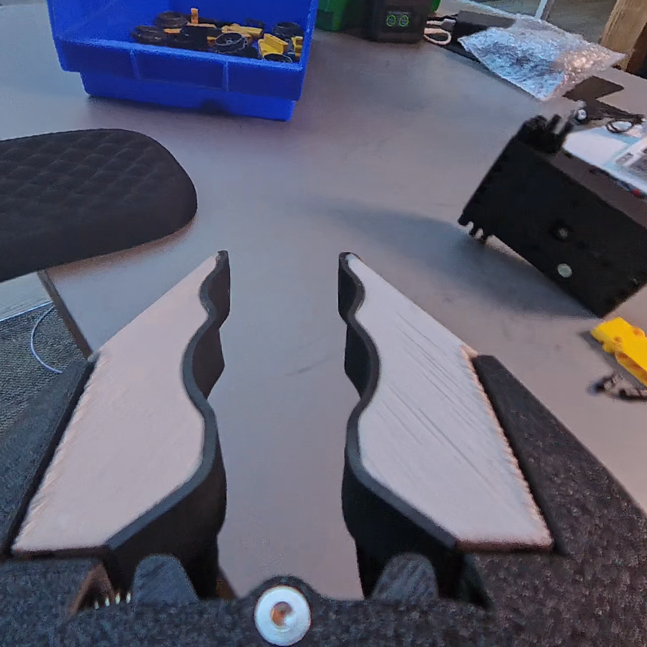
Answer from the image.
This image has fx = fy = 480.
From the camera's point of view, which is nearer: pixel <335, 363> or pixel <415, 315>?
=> pixel <415, 315>
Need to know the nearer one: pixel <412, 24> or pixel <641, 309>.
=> pixel <641, 309>
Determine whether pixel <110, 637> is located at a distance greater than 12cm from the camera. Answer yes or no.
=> No
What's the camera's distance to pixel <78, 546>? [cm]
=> 6.1
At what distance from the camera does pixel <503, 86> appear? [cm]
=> 56.2
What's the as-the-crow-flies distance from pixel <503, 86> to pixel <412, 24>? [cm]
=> 15.7
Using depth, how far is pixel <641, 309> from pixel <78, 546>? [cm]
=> 33.2
